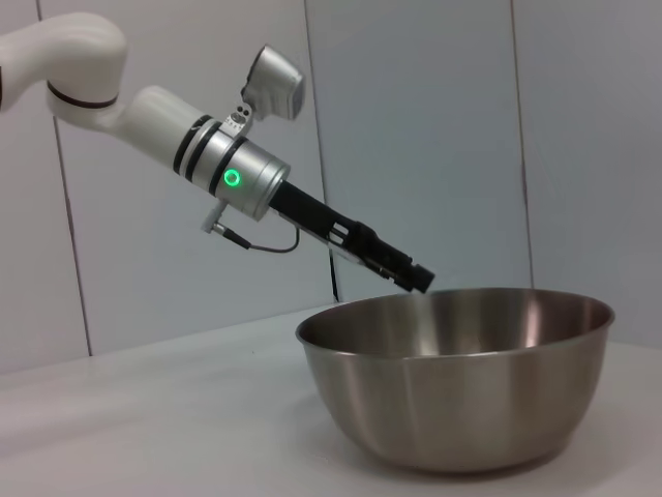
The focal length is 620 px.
Prompt: Tell me the distance from the viewpoint to the point at (427,109).
Response: 842mm.

Prompt: Of the point at (551,454) and the table located at (156,425), is the latter farther from the camera? (Y/N)
Response: Y.

Prompt: Find the distance between the point at (625,171) and the camera.
Response: 638mm.

Prompt: what is distance of the point at (360,335) to the camera
Response: 534mm.

Prompt: How distant is the point at (427,109) from the table located at (156,425)?
Response: 528mm.

Prompt: I'd like the distance from the camera to the point at (8,386).
Response: 727mm.

Prompt: Say whether the point at (173,208) is located less than 700mm from the camera that shot this. (Y/N)
Response: N.

Prompt: depth of the point at (211,82)
Response: 925mm.

